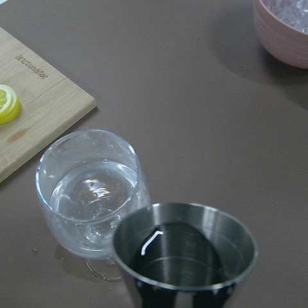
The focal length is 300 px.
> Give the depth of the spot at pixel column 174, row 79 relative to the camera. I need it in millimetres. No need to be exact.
482 mm
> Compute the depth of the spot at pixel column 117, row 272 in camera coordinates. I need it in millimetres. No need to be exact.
334 mm
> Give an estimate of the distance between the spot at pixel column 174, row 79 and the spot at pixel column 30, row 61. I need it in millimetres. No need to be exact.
231 mm
